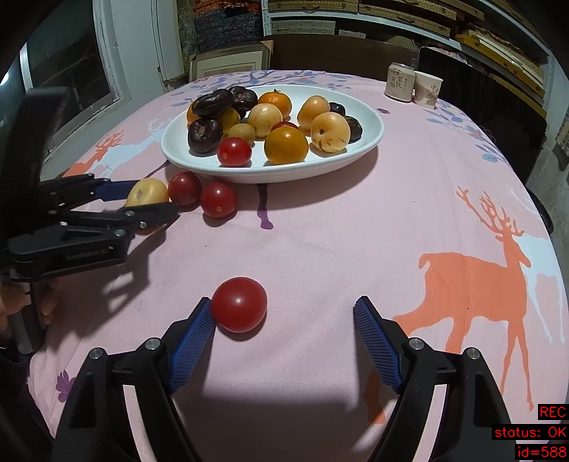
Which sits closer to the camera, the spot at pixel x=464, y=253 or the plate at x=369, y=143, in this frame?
spot at pixel x=464, y=253

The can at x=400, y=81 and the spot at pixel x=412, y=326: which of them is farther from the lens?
can at x=400, y=81

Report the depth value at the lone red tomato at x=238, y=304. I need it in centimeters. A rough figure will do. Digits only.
10

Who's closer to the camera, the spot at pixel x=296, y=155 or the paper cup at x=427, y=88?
spot at pixel x=296, y=155

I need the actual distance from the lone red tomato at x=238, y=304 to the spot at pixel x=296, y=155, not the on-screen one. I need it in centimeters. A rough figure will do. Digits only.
13

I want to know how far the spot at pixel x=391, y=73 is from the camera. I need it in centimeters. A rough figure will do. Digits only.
33

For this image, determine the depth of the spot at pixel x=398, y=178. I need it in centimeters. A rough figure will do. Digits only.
19

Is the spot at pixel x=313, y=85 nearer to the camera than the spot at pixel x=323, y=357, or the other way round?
spot at pixel x=323, y=357

